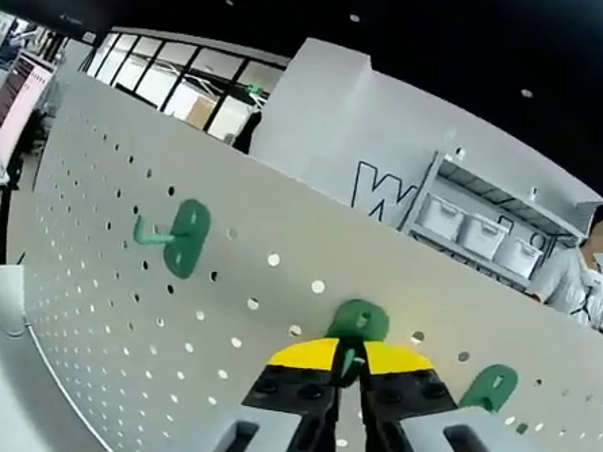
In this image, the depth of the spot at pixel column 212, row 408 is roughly 147 mm.
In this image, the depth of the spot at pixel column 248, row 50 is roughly 3480 mm.
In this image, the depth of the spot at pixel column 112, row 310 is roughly 176 mm.
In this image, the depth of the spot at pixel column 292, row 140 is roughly 2584 mm.
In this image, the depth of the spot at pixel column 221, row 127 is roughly 3606 mm.
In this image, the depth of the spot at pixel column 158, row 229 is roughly 159 mm.
